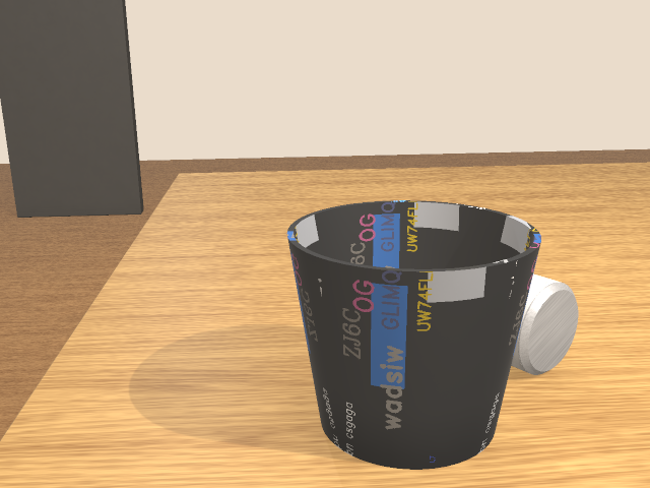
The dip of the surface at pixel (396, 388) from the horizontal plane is 82 deg.
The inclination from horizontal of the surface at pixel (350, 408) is 82 deg.
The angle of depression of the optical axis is 17 deg.
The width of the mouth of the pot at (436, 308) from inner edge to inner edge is 13.5 cm.
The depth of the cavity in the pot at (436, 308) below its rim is 11.6 cm.
